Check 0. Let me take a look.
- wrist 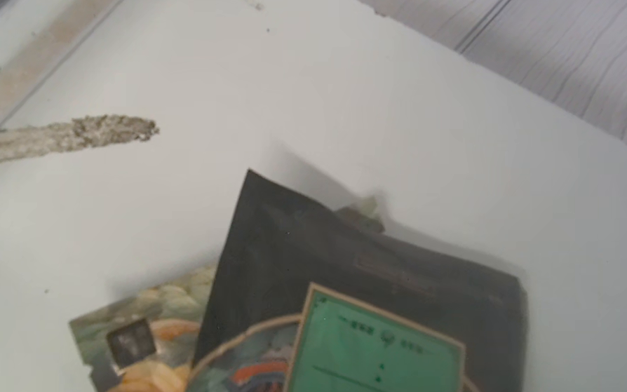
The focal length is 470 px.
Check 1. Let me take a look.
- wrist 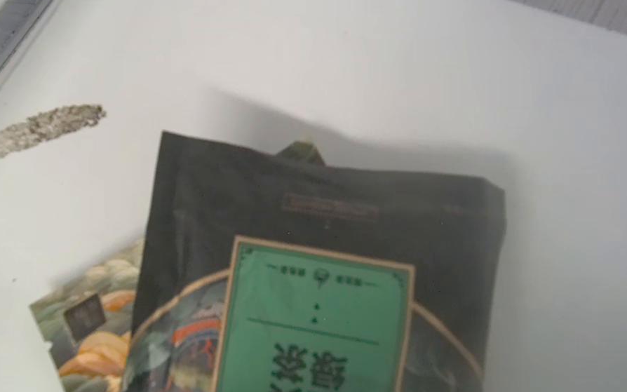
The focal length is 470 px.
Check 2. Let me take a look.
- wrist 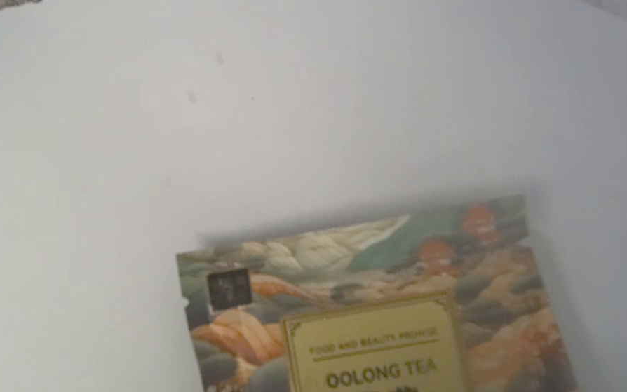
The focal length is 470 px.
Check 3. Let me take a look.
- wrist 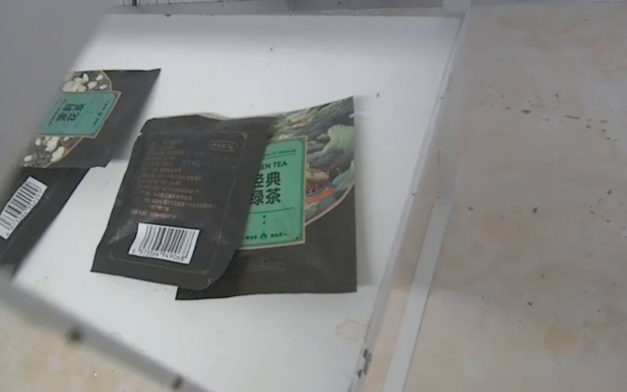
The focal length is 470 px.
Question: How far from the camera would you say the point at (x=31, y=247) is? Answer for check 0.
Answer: about 10.7 centimetres

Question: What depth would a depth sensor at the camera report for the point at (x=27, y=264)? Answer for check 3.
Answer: about 22.6 centimetres

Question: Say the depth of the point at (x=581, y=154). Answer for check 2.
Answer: about 13.8 centimetres

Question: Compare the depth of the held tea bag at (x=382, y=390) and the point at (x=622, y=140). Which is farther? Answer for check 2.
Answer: the point at (x=622, y=140)

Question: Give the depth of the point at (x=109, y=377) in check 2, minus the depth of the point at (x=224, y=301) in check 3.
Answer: -9.5 centimetres

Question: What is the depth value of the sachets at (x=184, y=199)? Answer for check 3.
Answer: about 21.9 centimetres

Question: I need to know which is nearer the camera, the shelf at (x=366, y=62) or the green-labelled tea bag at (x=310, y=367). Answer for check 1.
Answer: the green-labelled tea bag

